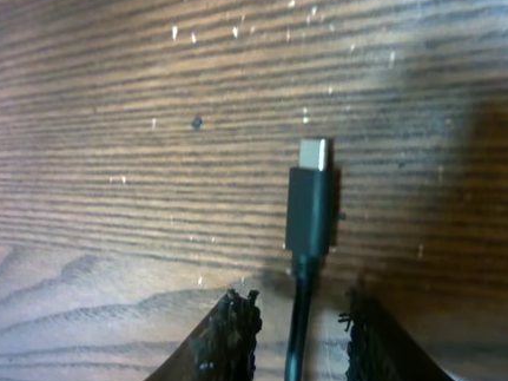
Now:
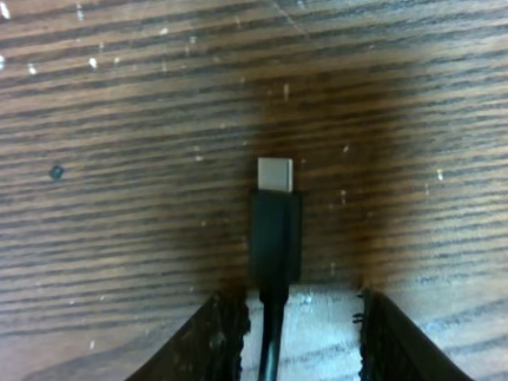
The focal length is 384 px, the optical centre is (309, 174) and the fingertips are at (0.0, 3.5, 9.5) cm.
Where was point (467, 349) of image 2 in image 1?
out of view
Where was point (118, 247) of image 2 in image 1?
[231, 195]
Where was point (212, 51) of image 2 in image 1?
[329, 20]
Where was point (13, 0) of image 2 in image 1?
out of view
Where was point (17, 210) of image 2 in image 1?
[166, 152]
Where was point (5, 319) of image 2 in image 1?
[146, 242]
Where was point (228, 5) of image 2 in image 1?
out of view
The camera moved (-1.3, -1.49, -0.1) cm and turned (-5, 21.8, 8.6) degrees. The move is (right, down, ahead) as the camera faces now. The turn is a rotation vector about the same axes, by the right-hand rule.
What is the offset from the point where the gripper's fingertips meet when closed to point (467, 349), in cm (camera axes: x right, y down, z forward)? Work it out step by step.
Match in image 1: out of view, so can't triangulate
Estimated depth ≈ 10.0 cm
Right of the camera = (x − centre x) × depth / focal length = (467 − 309) × 10.0 / 384 = 4.1 cm
Down from the camera = (y − centre y) × depth / focal length = (349 − 174) × 10.0 / 384 = 4.6 cm
Offset = (right, down, depth) − fingertips = (4.1, 4.6, 10.0) − (0.0, 3.5, 9.5) = (4.1, 1.1, 0.5) cm
Between the fingers? maybe
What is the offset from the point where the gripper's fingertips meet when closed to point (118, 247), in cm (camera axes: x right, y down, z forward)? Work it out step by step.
Match in image 1: (231, 195)
Lens distortion: small
With the camera's turn undone = (231, 195) rotated by (5, -21.8, -8.6) degrees = (60, 188)
Disparity in y = 188 − 247 = -59 px
Pixels from centre = 188 − 174 = 14 px
Depth = (focal length × move down − pixels from centre × move ahead) / disparity = (384 × (-1.49) − 14 × (-0.1)) / (-59) = (-572.16 − (-1.4)) / (-59) = -570.76 / (-59) = 9.7 cm
Right of the camera = (x − centre x) × depth / focal length = (118 − 309) × 9.7 / 384 = -4.8 cm
Down from the camera = (y − centre y) × depth / focal length = (247 − 174) × 9.7 / 384 = 1.8 cm
Offset = (right, down, depth) − fingertips = (-4.8, 1.8, 9.7) − (0.0, 3.5, 9.5) = (-4.8, -1.7, 0.2) cm
Between the fingers? maybe
